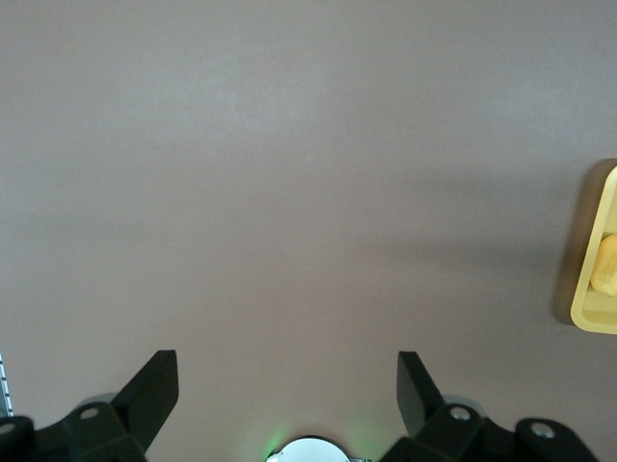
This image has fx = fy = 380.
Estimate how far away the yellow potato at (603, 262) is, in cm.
55.6
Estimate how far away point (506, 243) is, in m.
0.564
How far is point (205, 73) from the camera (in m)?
0.550
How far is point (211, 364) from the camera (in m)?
0.681
